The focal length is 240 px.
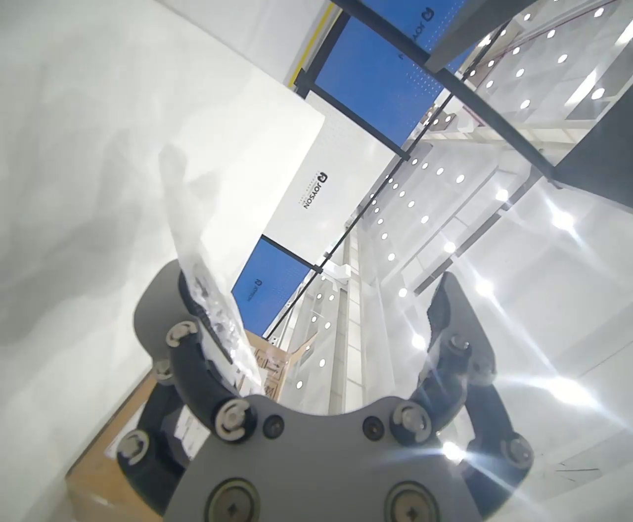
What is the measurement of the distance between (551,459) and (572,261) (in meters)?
3.072

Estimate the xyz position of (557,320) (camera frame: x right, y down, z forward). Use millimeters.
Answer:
(3784, 971, 3585)

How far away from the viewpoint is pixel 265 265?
2.813 meters

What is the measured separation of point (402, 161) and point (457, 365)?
2374 mm

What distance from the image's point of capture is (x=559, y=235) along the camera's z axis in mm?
3969

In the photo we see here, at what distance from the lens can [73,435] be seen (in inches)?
6.27

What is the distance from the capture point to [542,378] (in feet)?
11.377

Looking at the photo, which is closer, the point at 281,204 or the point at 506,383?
the point at 281,204

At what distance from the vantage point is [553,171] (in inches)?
16.97

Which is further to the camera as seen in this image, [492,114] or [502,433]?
[492,114]

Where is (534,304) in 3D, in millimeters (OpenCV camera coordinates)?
(3675, 768, 3943)

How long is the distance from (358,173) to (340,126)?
0.431 meters

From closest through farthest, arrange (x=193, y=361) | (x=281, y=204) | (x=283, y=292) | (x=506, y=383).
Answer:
(x=193, y=361), (x=281, y=204), (x=283, y=292), (x=506, y=383)

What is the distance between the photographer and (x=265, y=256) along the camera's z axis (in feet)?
9.046

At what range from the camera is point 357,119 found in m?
1.993

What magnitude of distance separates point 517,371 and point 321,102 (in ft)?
16.157

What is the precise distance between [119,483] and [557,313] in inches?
208.46

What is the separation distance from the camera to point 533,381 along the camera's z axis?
354.7cm

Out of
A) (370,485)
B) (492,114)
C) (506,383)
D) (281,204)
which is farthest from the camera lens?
(506,383)

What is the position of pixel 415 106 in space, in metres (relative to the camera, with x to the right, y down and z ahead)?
(0.755, -1.269, 1.894)

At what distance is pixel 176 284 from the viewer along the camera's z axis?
87mm

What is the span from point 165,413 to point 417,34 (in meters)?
2.423
